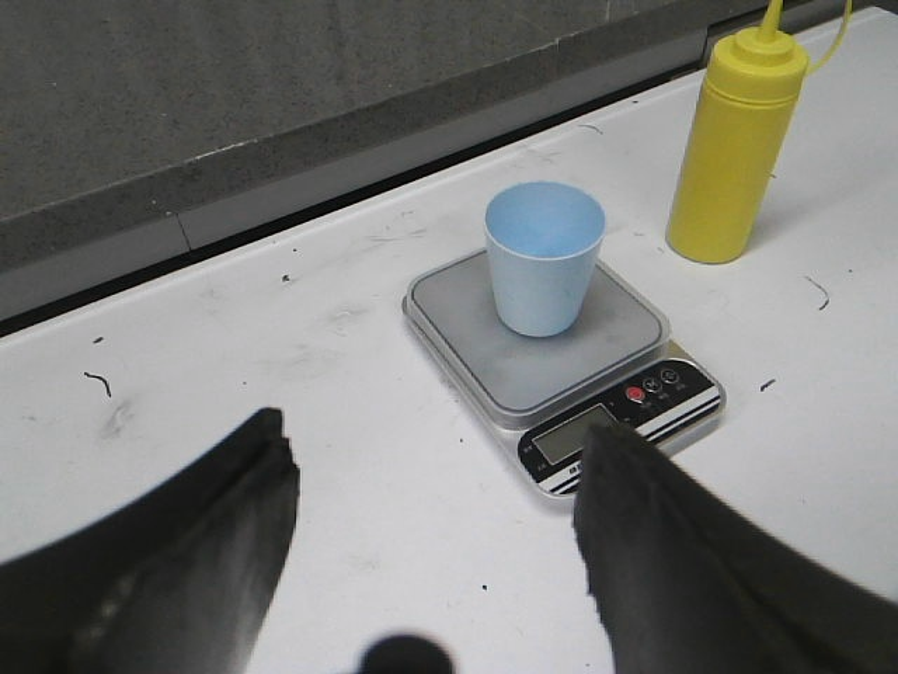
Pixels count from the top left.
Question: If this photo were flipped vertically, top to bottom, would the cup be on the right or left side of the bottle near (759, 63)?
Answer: left

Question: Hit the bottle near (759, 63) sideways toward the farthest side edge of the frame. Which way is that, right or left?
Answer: left

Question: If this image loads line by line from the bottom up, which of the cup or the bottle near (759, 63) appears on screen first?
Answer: the cup

